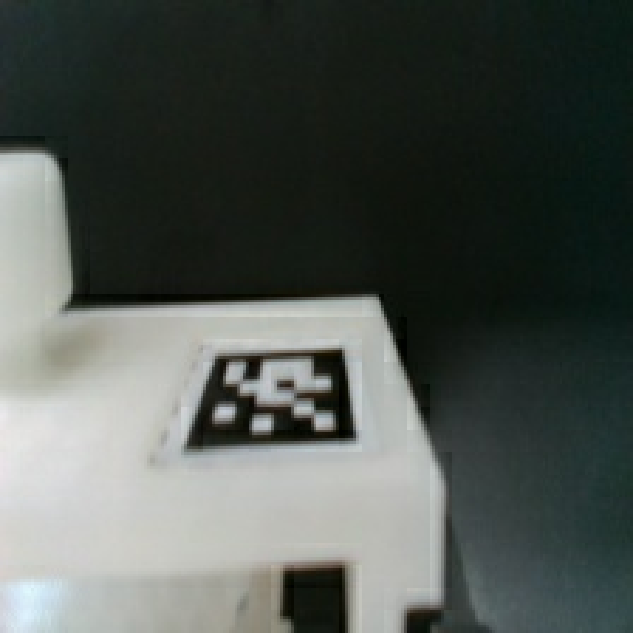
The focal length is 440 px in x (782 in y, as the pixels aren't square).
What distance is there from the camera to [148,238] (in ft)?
0.289

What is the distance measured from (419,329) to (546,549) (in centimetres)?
4.1

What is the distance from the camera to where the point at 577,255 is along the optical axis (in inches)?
3.51

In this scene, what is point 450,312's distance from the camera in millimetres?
91

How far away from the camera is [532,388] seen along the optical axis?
0.305 ft

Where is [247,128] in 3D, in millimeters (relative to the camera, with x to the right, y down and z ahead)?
(-14, -20, 85)

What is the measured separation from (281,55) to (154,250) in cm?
3.3

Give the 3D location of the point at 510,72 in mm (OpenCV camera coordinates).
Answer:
(36, -25, 84)

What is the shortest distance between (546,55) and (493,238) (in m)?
0.021

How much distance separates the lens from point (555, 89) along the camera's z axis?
8.5cm

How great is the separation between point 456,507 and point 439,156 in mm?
42

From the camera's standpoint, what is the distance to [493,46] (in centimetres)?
8.4

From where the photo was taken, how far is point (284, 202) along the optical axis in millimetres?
87

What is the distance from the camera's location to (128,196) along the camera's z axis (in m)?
0.087

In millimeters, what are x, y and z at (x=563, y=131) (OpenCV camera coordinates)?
(46, -19, 86)

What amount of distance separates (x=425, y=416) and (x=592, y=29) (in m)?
0.052

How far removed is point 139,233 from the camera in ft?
0.289
